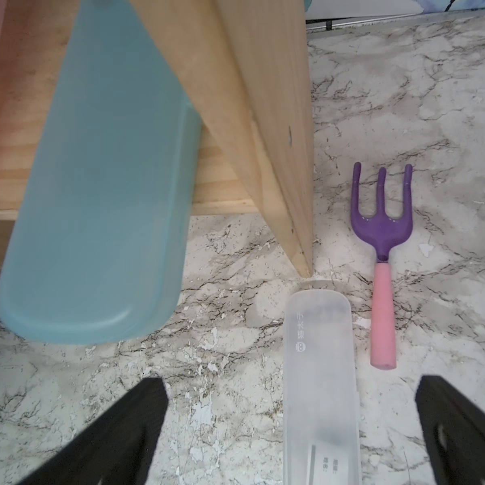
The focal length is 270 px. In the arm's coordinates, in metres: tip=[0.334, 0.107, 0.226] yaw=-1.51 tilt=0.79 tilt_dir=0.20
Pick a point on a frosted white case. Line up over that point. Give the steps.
Frosted white case: at (319, 377)
Where the gripper would land: (313, 357)
Offset right in the picture ≈ 0.006 m
Offset up in the picture ≈ -0.017 m
Picture right, in the arm's axes = (cos(yaw), sin(yaw)) = (cos(-1.51), sin(-1.51)) = (0.061, -0.998)
Picture up, in the arm's axes = (-sin(yaw), cos(yaw)) = (0.998, 0.061)
Move = offset right * picture right + offset up * picture up = 0.006 * (0.061, -0.998) + (-0.017) * (0.998, 0.061) = (-0.017, -0.007) m
New position = tip + move = (0.334, 0.107) + (-0.017, -0.007) = (0.317, 0.100) m
Distance to move = sqrt((-0.017)^2 + (-0.007)^2) = 0.018 m
Lined up before moving (within 0.02 m)? 0.018 < 0.02, so yes
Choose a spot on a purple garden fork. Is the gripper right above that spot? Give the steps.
Purple garden fork: at (382, 218)
Where the gripper would land: (313, 357)
Offset right in the picture ≈ 0.085 m
Offset up in the picture ≈ 0.146 m
Picture right, in the arm's axes = (cos(yaw), sin(yaw)) = (cos(-1.51), sin(-1.51)) = (0.061, -0.998)
Picture up, in the arm's axes = (-sin(yaw), cos(yaw)) = (0.998, 0.061)
Move = offset right * picture right + offset up * picture up = 0.085 * (0.061, -0.998) + 0.146 * (0.998, 0.061) = (0.151, -0.076) m
New position = tip + move = (0.334, 0.107) + (0.151, -0.076) = (0.485, 0.031) m
Distance to move = sqrt(0.151^2 + (-0.076)^2) = 0.169 m
Lined up (within 0.02 m)? 0.169 >= 0.02, so no
